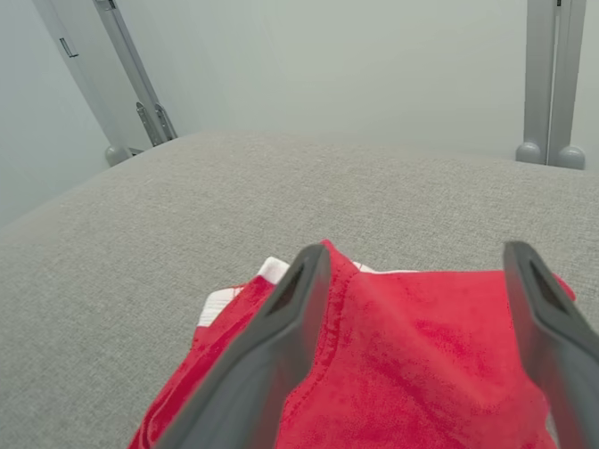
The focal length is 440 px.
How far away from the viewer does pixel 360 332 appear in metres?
0.161

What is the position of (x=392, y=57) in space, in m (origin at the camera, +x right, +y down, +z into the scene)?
(0.154, -0.280, 0.722)

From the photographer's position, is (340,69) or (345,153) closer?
(345,153)

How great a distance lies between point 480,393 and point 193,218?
308 mm

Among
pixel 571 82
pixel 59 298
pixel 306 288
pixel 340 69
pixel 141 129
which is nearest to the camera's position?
pixel 306 288

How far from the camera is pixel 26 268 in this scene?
1.370 feet

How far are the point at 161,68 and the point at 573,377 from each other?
125.9cm

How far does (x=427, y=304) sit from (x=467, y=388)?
1.51 inches

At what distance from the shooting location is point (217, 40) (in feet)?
3.261

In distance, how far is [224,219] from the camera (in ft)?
1.264

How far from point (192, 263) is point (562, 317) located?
0.977 ft

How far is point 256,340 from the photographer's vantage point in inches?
3.28

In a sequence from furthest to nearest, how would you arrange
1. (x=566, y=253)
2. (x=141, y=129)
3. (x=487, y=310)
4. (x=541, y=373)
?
(x=141, y=129)
(x=566, y=253)
(x=487, y=310)
(x=541, y=373)

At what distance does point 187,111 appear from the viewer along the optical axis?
48.24 inches

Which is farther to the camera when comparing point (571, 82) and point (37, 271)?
point (571, 82)

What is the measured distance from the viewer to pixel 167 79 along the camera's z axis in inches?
47.37

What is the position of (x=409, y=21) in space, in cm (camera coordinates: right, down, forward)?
(16.9, -31.7, 66.7)

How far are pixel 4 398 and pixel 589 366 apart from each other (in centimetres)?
32.7

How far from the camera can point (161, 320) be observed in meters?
0.302

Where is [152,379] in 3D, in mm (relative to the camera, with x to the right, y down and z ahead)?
(-79, 86, 266)

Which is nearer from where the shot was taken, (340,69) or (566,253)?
(566,253)

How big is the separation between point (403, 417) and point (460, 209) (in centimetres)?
19.9

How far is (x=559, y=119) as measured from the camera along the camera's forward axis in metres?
0.584
